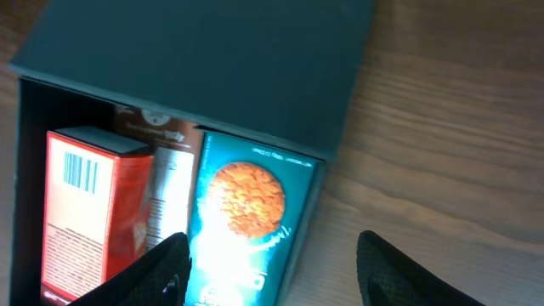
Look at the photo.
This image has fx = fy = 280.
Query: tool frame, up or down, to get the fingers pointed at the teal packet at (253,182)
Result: down
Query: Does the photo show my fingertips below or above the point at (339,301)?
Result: above
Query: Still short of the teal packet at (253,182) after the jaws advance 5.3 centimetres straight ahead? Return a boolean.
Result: true
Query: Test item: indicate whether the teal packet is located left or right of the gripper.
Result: left
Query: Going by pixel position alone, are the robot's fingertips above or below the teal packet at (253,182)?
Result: below
